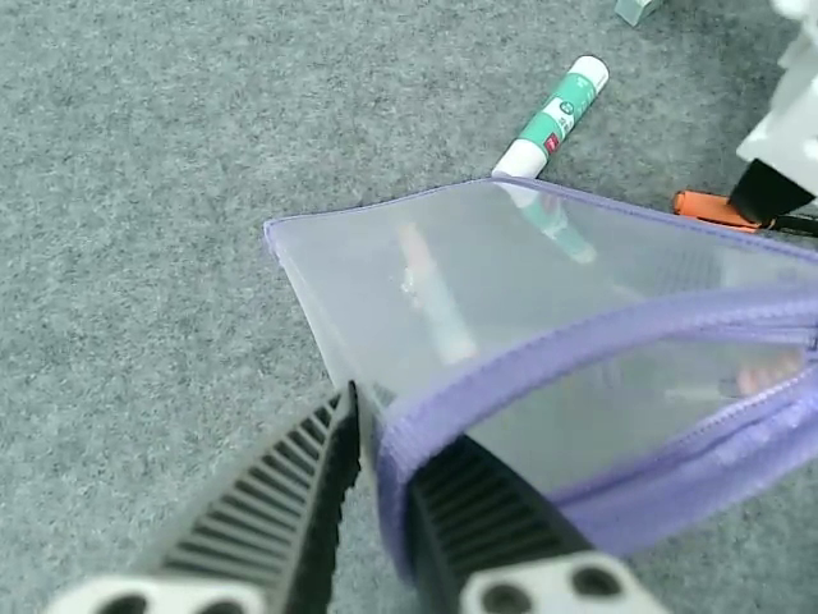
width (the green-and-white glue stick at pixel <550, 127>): 1.8 cm
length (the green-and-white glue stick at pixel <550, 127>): 7.8 cm
